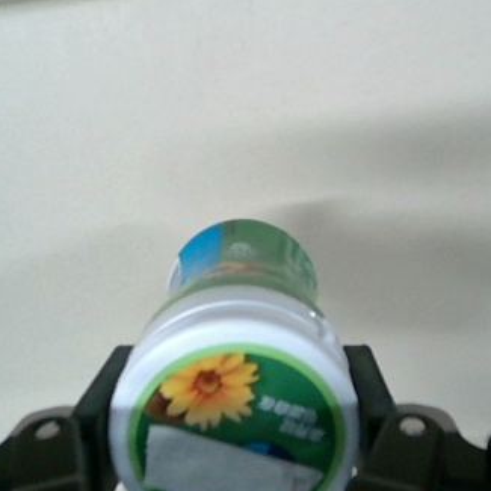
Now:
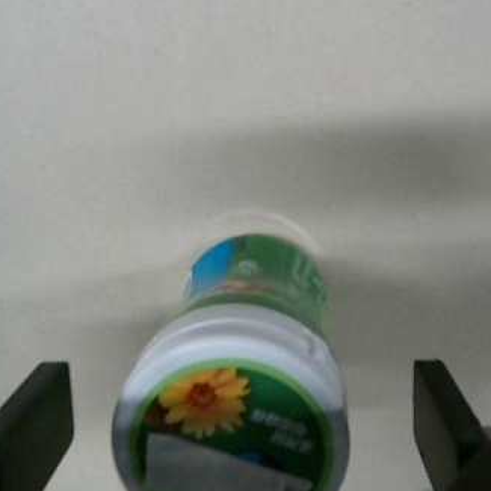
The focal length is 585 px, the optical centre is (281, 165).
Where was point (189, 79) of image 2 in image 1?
[187, 84]
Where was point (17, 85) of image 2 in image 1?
[59, 93]
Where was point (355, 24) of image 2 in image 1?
[308, 39]
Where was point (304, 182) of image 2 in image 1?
[276, 158]
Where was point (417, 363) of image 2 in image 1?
on the gripper
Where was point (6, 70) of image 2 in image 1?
[51, 83]
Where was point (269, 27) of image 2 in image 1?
[245, 44]
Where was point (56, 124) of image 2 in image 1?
[89, 122]
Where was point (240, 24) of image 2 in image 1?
[223, 42]
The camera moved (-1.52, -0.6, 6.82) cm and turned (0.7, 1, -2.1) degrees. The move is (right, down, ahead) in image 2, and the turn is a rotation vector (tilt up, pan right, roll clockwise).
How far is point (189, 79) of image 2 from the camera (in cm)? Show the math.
Same point in image 1: (187, 84)
Lens distortion: small
With the camera's turn undone = (187, 84) rotated by (-0.7, -1, 2.1) degrees = (180, 87)
Shift in x = 180 − 189 = -9 px, too small to triangulate
Depth ≈ 20.0 cm
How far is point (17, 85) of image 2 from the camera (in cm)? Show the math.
Same point in image 1: (59, 93)
Lens distortion: small
With the camera's turn undone = (59, 93) rotated by (-0.7, -1, 2.1) degrees = (50, 91)
Shift in x = 50 − 17 = 33 px
Pixels from centre = 50 − 281 = -231 px
Depth = (focal length × move right − pixels from centre × move ahead) / shift = (585 × (-1.52) − (-231) × 6.82) / 33 = (-889.2 − (-1575.42)) / 33 = 686.22 / 33 = 20.8 cm
